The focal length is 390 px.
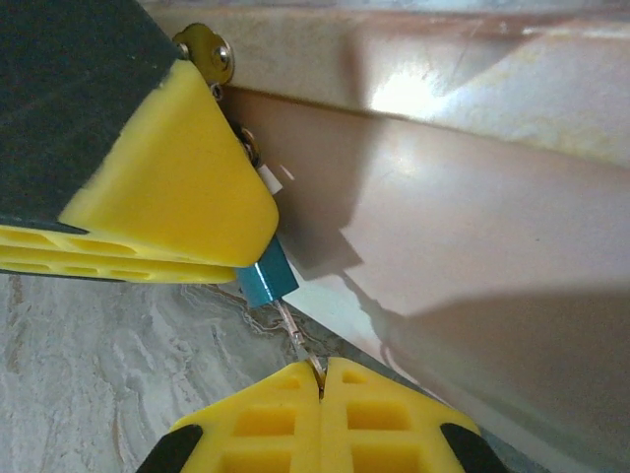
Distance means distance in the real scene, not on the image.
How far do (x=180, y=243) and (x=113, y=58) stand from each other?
33 mm

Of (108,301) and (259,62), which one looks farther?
(108,301)

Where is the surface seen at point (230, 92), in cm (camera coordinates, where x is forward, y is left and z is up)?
(8.3, 1.9, 3.1)

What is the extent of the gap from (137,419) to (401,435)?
15.0 centimetres

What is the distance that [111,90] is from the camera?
61 mm

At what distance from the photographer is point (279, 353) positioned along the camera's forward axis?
171 mm

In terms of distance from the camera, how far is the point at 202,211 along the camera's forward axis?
73 mm

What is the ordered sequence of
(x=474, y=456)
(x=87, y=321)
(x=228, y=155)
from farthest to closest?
(x=87, y=321) > (x=228, y=155) > (x=474, y=456)

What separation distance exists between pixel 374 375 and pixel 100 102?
2.83 inches

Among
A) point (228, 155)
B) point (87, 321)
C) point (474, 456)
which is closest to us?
point (474, 456)

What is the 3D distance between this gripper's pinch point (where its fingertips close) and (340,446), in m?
0.036

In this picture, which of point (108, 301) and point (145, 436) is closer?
point (145, 436)

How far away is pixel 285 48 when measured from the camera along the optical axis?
6.7 cm

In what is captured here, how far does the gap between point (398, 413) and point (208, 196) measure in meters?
0.054

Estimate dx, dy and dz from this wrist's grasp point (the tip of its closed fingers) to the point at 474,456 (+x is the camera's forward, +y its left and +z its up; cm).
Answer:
(-3.8, -2.2, 0.4)

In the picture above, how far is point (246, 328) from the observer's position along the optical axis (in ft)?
0.604

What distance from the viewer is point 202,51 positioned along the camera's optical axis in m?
0.079

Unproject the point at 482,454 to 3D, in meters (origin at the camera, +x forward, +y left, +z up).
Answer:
(0.055, -0.024, -0.032)

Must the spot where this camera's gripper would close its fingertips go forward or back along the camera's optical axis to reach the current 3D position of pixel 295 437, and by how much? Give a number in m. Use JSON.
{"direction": "back", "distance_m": 0.033}

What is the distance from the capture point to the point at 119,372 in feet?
0.611

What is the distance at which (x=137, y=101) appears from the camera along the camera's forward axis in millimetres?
63

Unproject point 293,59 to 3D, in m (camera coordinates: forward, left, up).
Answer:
(0.068, 0.004, 0.031)

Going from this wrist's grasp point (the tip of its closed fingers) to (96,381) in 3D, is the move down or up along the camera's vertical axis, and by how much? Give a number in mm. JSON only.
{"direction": "down", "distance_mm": 36}

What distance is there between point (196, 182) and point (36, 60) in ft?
0.095

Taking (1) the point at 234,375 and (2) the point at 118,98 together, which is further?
(1) the point at 234,375

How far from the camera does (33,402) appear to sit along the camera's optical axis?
18.9 cm
